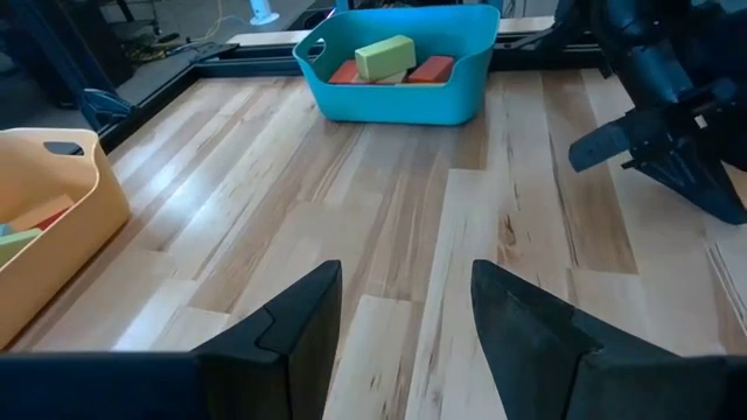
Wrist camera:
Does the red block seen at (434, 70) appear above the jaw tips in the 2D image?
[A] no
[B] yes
B
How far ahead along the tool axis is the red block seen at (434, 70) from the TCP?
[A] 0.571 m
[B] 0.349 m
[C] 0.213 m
B
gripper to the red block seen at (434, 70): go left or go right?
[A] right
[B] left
A
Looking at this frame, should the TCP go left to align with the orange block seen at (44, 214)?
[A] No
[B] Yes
B
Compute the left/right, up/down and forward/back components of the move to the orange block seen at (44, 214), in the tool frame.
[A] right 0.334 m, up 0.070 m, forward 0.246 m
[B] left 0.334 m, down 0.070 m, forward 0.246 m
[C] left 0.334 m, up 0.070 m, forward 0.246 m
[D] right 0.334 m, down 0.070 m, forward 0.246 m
B
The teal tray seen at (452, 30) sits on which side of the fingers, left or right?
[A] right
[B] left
A
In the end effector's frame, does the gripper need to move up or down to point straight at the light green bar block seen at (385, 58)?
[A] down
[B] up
B
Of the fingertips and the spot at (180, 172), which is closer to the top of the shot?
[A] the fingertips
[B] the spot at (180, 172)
B
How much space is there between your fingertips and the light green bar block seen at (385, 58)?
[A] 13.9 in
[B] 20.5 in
A
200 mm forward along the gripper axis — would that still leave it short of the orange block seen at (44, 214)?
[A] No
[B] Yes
B
